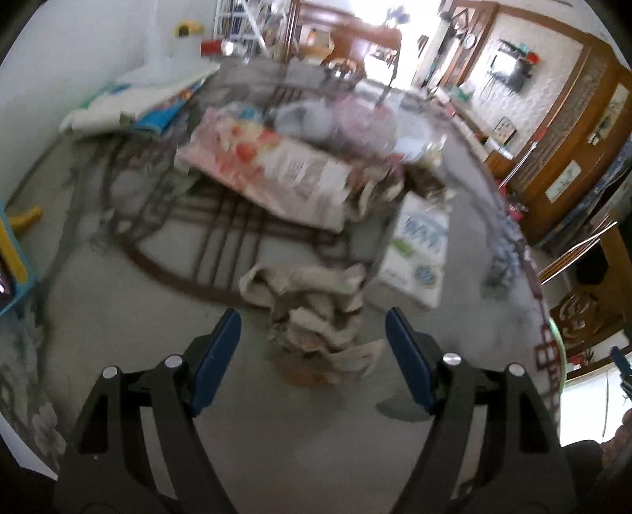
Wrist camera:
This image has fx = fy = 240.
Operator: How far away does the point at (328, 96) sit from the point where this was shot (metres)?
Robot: Roughly 0.402 metres from the viewpoint.
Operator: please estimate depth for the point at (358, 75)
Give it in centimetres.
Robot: Maybe 55.6 centimetres.
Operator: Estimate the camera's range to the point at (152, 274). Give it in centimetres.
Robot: It's 16.0 centimetres away.
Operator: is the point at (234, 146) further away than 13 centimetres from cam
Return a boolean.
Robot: True
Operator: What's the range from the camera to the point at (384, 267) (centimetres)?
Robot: 16.2 centimetres, roughly.
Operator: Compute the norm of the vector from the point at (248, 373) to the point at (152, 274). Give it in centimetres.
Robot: Looks like 10.5 centimetres.
